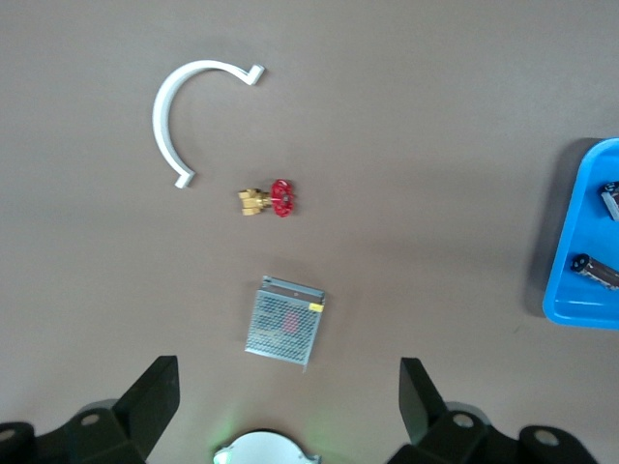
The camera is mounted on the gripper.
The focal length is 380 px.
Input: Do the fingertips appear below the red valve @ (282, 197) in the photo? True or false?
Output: true
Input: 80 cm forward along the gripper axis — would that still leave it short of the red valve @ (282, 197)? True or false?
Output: false
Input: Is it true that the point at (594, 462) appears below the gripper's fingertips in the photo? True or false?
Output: true
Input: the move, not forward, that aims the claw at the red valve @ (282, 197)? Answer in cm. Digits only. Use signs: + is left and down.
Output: 3.0, -8.4
